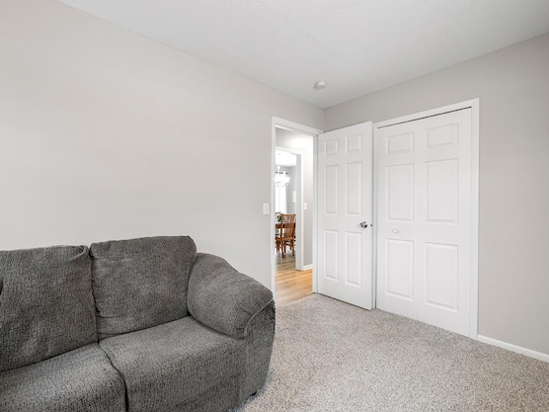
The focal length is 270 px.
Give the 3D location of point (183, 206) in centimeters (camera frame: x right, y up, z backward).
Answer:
(-77, 0, -237)

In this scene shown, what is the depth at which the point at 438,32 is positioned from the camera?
1939mm

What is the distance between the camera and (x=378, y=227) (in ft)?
9.81

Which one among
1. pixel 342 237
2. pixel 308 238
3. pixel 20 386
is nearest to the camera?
pixel 20 386

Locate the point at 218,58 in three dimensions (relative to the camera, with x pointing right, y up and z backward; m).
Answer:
(-0.49, 1.31, -2.46)

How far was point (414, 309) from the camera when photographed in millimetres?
2671

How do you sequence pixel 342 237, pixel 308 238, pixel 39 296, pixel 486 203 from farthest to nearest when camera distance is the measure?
1. pixel 308 238
2. pixel 342 237
3. pixel 486 203
4. pixel 39 296

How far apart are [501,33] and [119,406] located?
10.6 feet

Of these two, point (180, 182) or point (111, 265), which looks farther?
point (180, 182)

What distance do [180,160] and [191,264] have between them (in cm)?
90

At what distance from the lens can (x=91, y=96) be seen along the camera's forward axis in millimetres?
1965

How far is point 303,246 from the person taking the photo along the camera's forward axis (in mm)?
4862

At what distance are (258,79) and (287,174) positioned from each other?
680 cm

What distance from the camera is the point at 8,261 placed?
1455 mm

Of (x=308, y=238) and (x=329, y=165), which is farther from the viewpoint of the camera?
(x=308, y=238)

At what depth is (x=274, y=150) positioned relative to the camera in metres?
3.00

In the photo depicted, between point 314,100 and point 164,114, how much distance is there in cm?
181

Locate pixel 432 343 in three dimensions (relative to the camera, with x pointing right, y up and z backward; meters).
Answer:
(1.33, -1.15, -2.19)

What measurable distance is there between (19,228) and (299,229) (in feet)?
12.2

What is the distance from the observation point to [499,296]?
2136mm

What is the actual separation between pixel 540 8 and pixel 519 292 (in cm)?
201

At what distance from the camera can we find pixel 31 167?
1.77 metres

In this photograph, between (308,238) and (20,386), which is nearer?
(20,386)
